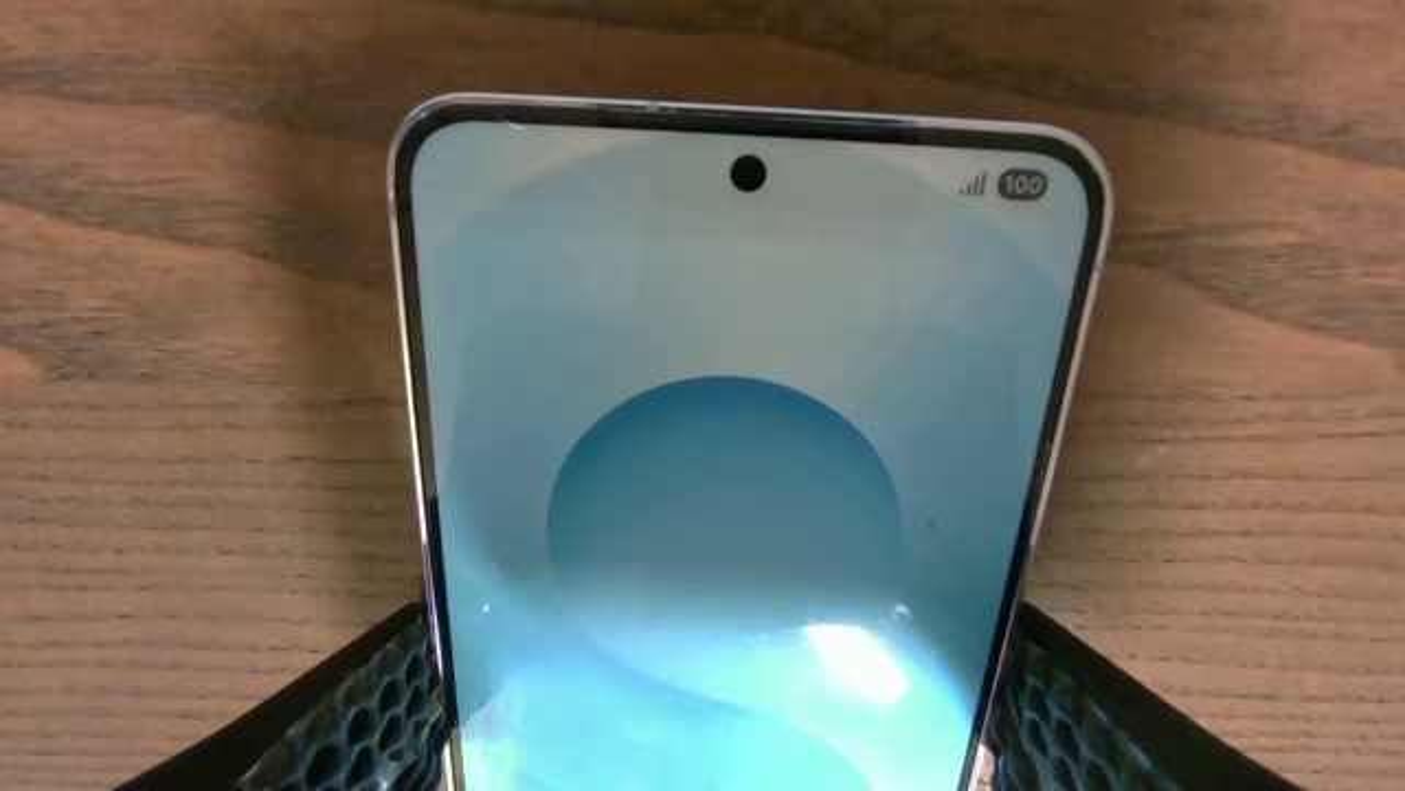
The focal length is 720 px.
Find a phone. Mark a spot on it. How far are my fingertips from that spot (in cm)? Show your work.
Where the fingertips would meet: pixel (700, 649), depth ≈ 9.5 cm
Phone: pixel (743, 304), depth ≈ 7.2 cm
Ahead = object depth - fingertip depth = 7.2 - 9.5 = -2.3 cm
Right of the fingertips ≈ 0.5 cm
Down from the fingertips ≈ -4.3 cm
Distance = √(ahead² + right² + down²) = √((-2.3)² + 0.5² + (-4.3)²) = 4.9 cm
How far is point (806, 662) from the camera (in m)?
0.087
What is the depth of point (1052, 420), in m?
0.077
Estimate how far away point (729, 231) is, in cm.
7.0
